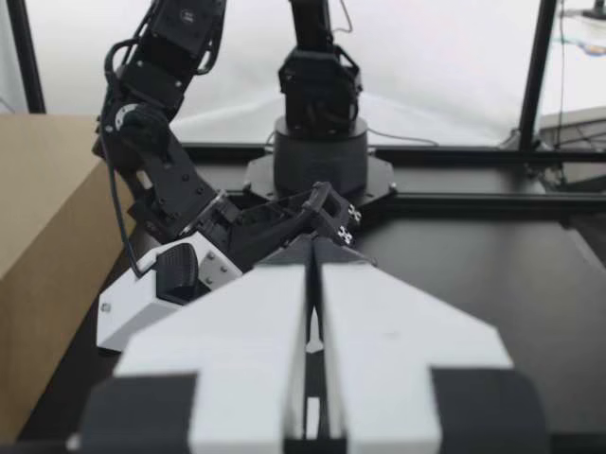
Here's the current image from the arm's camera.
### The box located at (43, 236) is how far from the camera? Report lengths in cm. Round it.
48

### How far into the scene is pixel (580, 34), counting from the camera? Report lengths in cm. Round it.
157

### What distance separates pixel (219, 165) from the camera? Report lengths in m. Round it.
0.88

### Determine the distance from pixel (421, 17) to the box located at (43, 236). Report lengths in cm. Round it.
66

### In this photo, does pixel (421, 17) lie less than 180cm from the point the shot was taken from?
yes

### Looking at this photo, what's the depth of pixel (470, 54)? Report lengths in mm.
924

